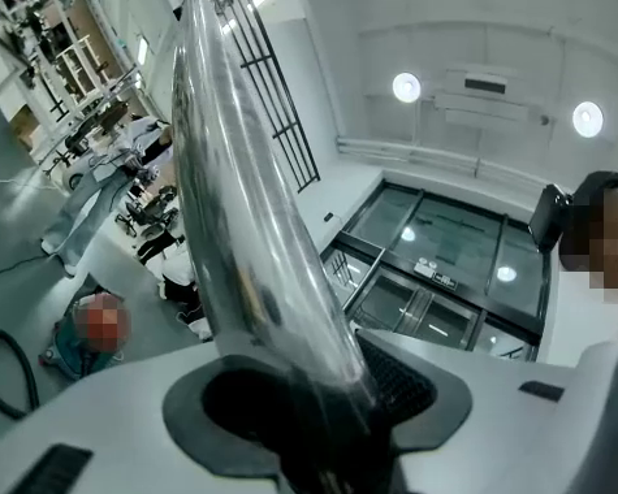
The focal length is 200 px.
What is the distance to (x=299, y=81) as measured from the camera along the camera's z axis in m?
3.140

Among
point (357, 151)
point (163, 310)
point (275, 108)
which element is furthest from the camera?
point (357, 151)

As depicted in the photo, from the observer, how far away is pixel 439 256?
2.968 meters

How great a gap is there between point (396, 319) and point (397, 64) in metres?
4.769

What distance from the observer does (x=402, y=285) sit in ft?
9.211

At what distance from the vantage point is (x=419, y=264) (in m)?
2.795

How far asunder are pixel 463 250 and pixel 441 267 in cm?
56.0

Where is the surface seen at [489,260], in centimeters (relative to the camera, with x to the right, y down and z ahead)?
(298.8, 26.6, 256.5)

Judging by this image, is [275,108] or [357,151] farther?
[357,151]

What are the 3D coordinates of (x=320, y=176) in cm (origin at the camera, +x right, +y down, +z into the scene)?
(27.6, -172.0, 459.2)

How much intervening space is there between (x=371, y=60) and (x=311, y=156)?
2542 mm

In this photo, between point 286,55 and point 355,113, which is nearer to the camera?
point 286,55

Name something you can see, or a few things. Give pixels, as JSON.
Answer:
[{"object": "tube", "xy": [233, 207]}]

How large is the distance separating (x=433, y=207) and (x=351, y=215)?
1724mm

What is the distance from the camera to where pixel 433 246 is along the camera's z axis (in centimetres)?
311.0

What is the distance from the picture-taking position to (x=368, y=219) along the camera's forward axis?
3.986 m

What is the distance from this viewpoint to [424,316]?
2440mm

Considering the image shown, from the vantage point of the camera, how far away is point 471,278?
2.548 meters
